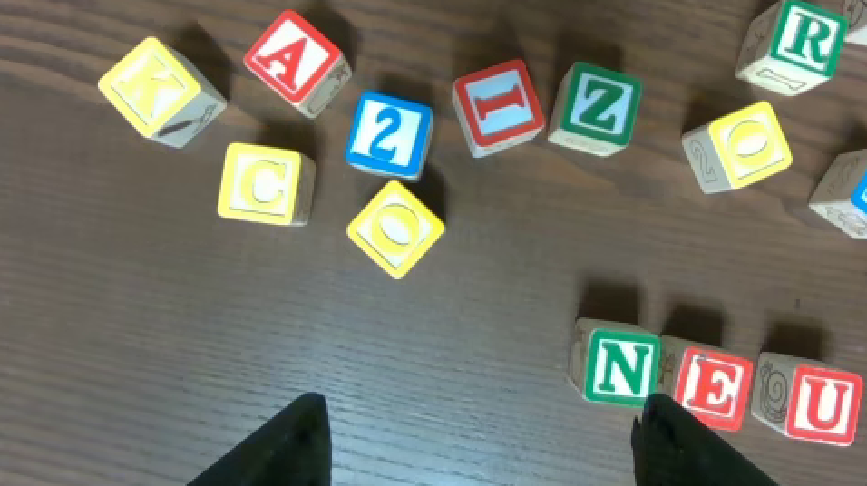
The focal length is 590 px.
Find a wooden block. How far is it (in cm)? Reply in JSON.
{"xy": [294, 57], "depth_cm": 23.6}
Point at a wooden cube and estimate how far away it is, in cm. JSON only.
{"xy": [793, 44], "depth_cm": 24.8}
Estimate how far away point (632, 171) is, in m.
0.27
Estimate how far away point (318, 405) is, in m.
0.09
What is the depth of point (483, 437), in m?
0.27
